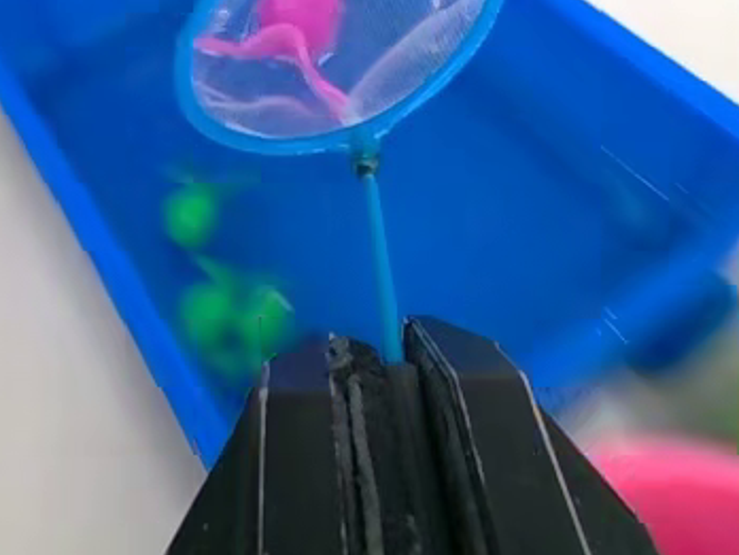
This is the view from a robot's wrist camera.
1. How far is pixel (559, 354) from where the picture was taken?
23.0 cm
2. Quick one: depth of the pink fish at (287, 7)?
18.8 cm
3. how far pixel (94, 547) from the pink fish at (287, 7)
18.0 cm
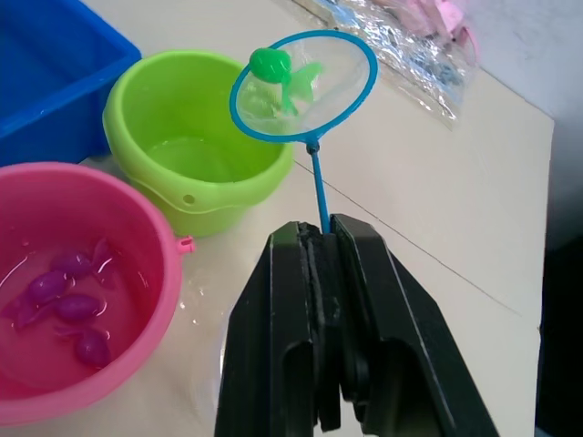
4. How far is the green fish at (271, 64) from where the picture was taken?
18.2 cm
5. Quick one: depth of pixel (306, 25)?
46.3 cm
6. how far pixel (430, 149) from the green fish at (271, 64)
31.1 cm
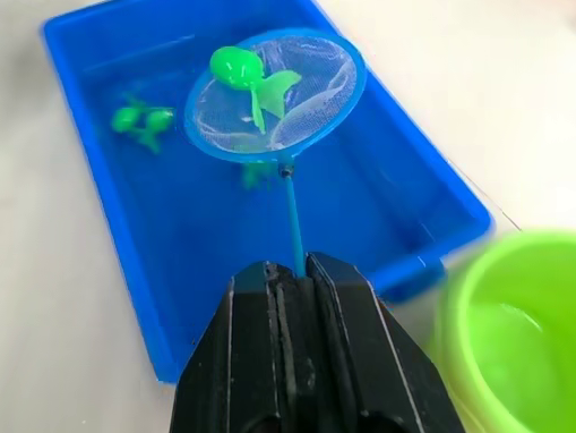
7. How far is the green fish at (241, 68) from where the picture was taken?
18.7 cm
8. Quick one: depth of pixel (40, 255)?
29.4 cm
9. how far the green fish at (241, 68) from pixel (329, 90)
3.8 cm
